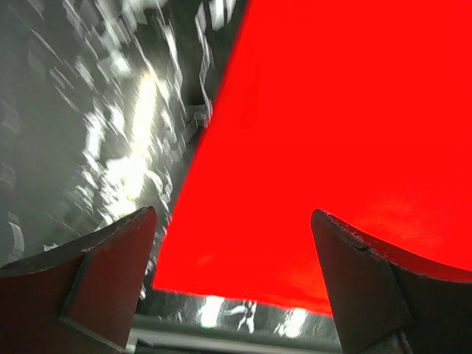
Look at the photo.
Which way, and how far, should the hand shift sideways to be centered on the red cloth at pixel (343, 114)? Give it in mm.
85 to the right

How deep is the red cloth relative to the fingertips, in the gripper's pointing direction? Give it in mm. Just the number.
104

